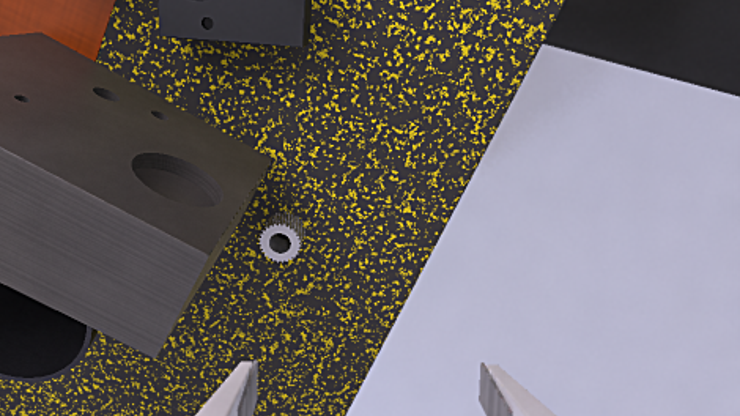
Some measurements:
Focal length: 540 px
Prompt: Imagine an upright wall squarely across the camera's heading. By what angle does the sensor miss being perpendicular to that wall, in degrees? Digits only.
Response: 21

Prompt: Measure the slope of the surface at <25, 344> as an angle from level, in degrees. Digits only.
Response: 82

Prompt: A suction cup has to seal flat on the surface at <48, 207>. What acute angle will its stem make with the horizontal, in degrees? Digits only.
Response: 90

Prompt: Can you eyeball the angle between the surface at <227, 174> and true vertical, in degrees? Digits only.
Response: 0

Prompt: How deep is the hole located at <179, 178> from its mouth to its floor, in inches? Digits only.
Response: 0.4

